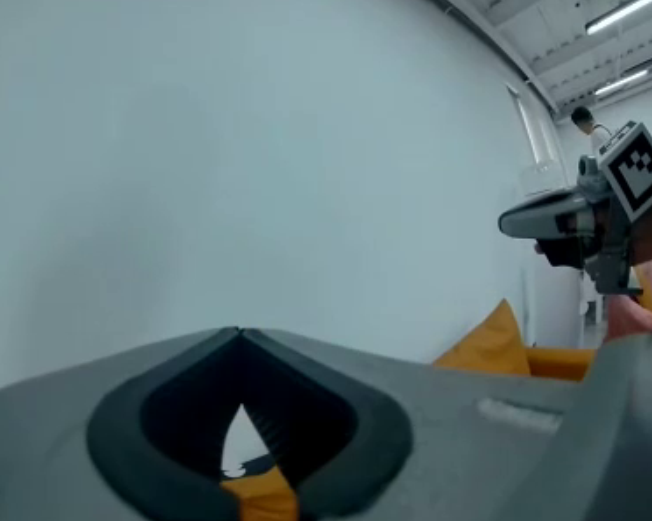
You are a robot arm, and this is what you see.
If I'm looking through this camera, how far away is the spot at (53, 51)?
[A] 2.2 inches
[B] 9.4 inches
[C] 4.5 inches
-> [B] 9.4 inches
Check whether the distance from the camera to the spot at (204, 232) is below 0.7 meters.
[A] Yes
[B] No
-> [A] Yes
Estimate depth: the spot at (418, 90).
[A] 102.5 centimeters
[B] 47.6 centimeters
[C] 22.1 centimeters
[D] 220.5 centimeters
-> [A] 102.5 centimeters
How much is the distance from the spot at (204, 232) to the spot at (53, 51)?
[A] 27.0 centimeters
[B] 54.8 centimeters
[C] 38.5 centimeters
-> [B] 54.8 centimeters
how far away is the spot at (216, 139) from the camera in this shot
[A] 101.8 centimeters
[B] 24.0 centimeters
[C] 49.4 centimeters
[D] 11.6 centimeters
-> [C] 49.4 centimeters
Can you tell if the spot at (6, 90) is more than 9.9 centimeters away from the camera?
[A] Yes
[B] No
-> [A] Yes
